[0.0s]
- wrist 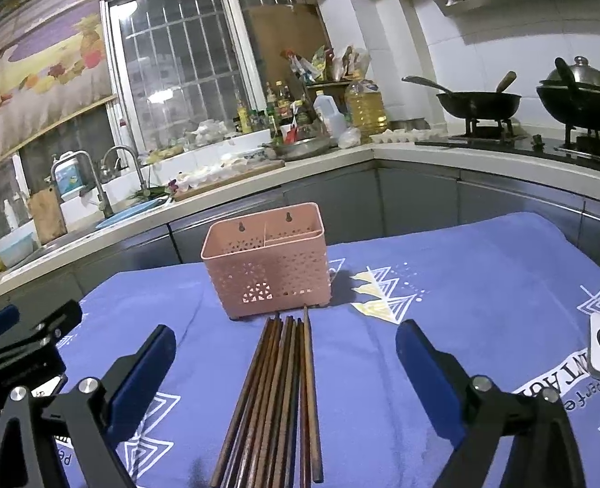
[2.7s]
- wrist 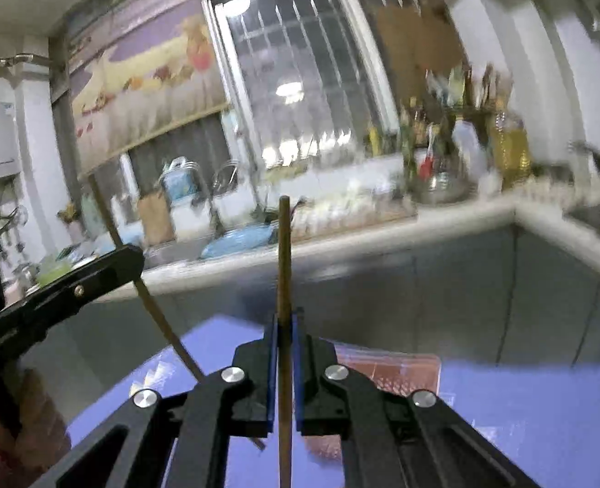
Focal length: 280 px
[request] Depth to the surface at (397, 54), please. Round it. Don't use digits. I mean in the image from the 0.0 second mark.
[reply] One hundred twelve centimetres.
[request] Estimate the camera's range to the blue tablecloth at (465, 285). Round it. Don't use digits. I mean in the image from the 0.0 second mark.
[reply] Thirty-five centimetres.
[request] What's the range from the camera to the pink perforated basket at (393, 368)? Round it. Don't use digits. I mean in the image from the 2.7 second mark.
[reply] Thirty centimetres.
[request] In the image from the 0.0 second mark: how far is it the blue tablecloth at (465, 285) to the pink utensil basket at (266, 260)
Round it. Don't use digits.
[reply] Twenty-eight centimetres.
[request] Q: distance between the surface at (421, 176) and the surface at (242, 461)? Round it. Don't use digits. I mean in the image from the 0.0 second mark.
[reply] Eighty-five centimetres.
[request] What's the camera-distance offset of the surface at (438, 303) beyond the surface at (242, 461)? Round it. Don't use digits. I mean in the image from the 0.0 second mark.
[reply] Fourteen centimetres.
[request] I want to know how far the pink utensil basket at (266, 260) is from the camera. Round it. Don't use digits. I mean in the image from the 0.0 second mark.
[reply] Thirty-five centimetres.
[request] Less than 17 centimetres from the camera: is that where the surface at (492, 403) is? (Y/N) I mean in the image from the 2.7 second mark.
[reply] N.
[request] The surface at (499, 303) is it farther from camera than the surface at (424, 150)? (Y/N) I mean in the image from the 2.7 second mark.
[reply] N.
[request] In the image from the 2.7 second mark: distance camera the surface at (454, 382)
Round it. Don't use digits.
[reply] Thirty-six centimetres.
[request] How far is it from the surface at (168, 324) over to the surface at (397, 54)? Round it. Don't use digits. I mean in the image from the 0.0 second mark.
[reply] One hundred forty-eight centimetres.
